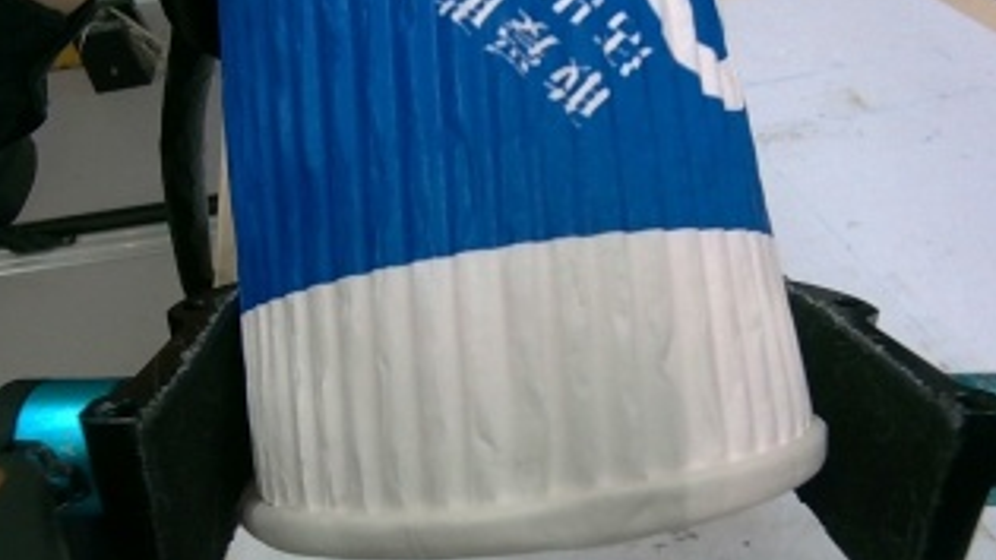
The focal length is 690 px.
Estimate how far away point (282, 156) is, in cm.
7.8
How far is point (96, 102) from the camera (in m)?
2.069
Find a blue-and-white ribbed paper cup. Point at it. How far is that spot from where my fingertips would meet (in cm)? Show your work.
Where the fingertips would meet: at (512, 400), depth ≈ 11.2 cm
Blue-and-white ribbed paper cup: at (529, 387), depth ≈ 7.1 cm
Forward = object depth − fingertip depth = 7.1 − 11.2 = -4.1 cm
Right of the fingertips ≈ -0.1 cm
Down from the fingertips ≈ -0.4 cm
Total distance = √(forward² + right² + down²) = √((-4.1)² + (-0.1)² + (-0.4)²) = 4.1 cm
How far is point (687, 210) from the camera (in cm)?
7.6
